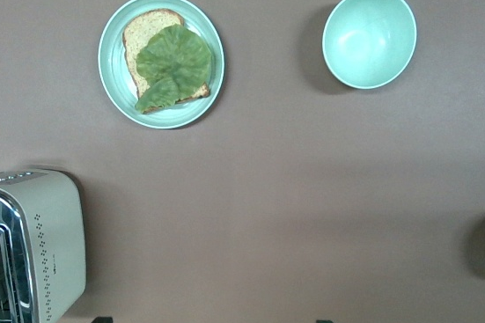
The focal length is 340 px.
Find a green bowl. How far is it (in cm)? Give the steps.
Position in the image: (371, 29)
Opposite edges: (322, 41), (415, 41)
Apparent span = 415 - 322 = 93 px
Physical span: about 13.3 cm
Depth = focal length * physical span / apparent span = 340 * 13.3 / 93 = 48.6 cm
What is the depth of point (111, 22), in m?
0.521
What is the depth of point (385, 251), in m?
0.625
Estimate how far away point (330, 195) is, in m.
0.602
